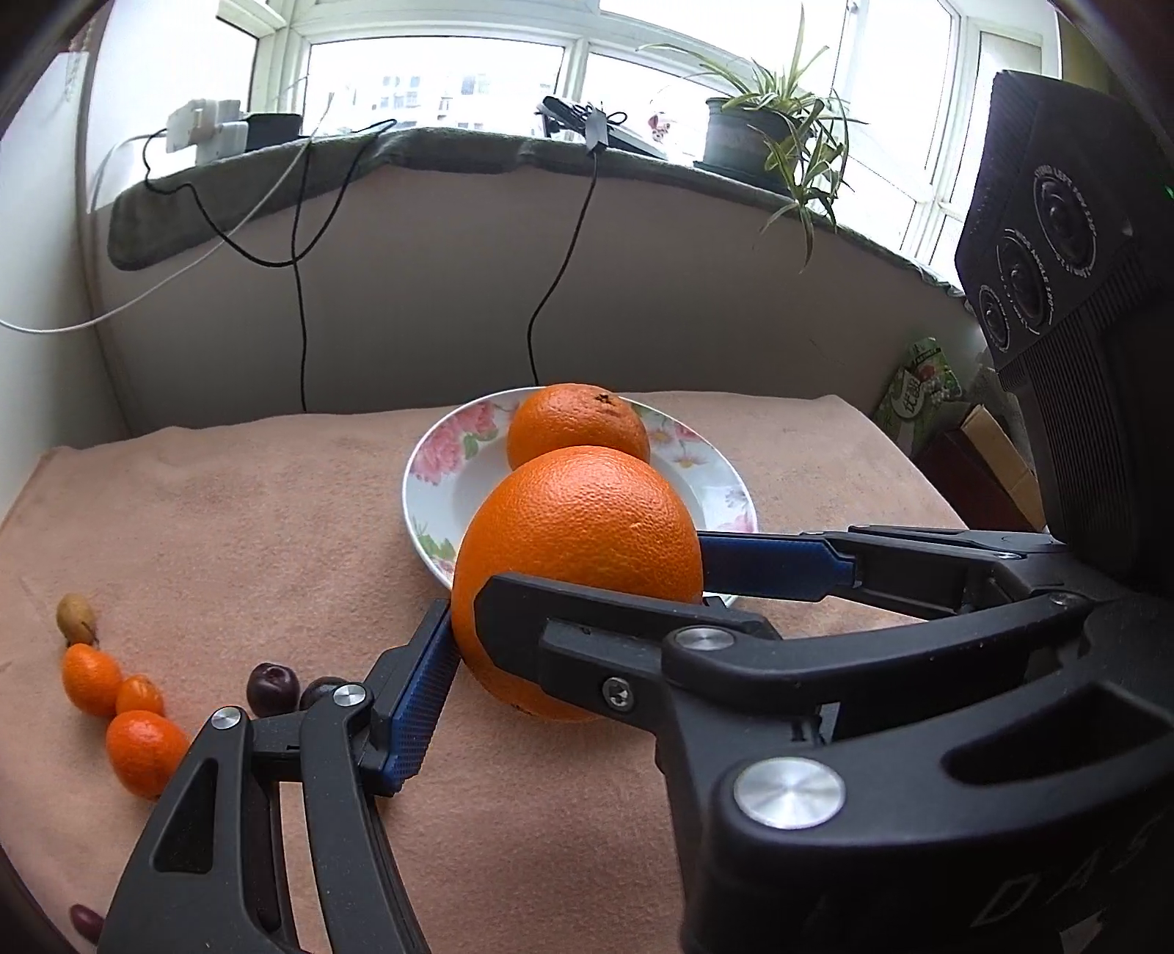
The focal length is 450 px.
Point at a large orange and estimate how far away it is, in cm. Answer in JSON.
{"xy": [560, 415], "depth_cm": 21.4}
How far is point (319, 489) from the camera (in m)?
0.228
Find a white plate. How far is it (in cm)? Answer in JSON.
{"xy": [458, 461], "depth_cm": 23.5}
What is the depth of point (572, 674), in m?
0.061
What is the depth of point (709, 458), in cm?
25.8
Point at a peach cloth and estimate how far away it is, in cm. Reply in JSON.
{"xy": [218, 551], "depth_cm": 18.1}
